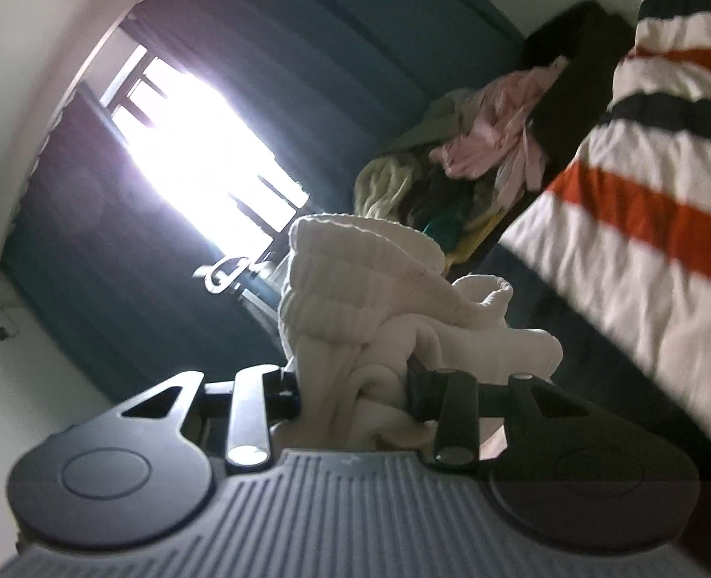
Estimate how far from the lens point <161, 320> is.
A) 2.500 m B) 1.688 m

B) 1.688 m

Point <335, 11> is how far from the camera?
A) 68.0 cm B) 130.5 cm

B) 130.5 cm

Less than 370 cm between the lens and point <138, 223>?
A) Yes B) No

A) Yes

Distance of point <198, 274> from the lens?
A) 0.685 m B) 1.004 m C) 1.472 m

C) 1.472 m

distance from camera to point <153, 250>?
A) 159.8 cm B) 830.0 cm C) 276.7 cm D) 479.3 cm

A) 159.8 cm

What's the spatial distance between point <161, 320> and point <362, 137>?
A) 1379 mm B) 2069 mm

A) 1379 mm

